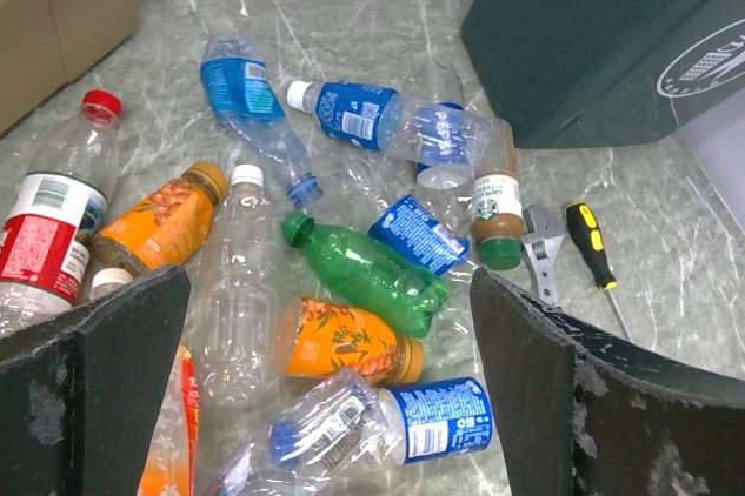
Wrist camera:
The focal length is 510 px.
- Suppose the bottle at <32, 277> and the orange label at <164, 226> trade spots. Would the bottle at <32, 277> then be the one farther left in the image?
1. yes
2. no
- 2
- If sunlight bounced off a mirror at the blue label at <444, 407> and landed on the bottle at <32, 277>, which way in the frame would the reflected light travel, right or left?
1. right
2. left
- 2
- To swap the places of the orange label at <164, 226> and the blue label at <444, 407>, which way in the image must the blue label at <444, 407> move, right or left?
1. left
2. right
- 1
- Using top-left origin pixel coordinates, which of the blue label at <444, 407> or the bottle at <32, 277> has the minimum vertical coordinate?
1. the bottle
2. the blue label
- 1
